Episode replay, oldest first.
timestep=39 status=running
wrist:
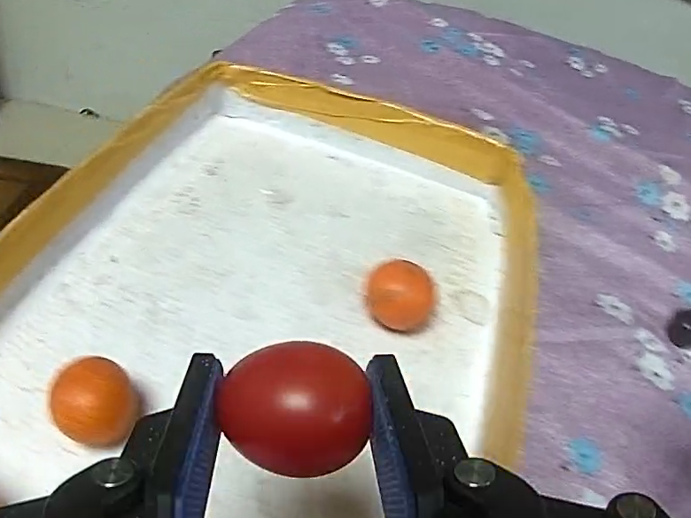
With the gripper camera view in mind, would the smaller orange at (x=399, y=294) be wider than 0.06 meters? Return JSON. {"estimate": false}
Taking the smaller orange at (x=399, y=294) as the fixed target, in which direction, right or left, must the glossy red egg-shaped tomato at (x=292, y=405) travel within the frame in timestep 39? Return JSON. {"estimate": "right"}
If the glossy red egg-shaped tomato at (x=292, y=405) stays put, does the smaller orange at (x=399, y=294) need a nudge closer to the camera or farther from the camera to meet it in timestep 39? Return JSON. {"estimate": "closer"}
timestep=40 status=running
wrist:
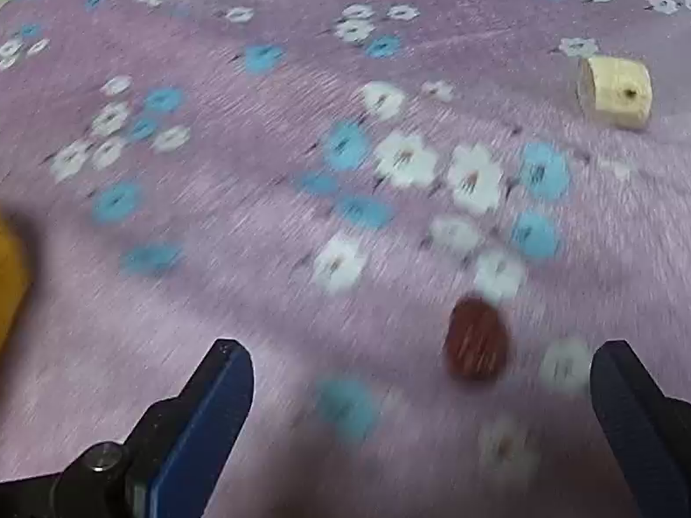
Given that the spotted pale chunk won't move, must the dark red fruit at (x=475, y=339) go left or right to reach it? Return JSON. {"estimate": "right"}
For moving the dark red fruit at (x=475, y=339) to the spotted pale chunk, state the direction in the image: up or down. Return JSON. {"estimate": "up"}
